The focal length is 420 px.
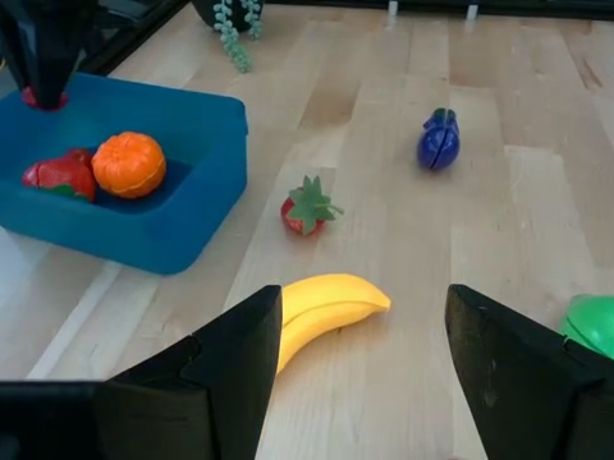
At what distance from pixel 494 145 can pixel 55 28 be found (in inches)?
13.40

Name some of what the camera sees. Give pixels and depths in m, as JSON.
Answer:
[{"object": "yellow banana", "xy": [325, 313], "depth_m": 0.222}]

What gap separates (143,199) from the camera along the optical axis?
1.083ft

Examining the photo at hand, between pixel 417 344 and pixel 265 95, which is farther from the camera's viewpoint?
pixel 265 95

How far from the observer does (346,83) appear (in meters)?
0.441

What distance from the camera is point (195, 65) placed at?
0.487 metres

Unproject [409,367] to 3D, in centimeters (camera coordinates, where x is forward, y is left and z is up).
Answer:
(22.3, -5.7, -7.6)

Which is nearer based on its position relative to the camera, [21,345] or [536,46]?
[21,345]

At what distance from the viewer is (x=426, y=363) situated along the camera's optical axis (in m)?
0.224

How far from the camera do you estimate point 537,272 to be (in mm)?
262

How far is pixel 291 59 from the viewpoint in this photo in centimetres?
48.7

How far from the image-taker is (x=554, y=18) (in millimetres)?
532

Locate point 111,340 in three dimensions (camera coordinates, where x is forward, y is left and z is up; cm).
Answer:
(24.8, 11.4, -6.5)

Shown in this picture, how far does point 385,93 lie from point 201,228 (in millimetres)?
251

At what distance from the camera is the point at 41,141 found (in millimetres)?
347

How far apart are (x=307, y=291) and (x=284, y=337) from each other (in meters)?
0.027

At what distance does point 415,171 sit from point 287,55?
0.248 meters

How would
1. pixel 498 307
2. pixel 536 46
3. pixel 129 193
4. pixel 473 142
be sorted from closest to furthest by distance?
pixel 498 307, pixel 129 193, pixel 473 142, pixel 536 46
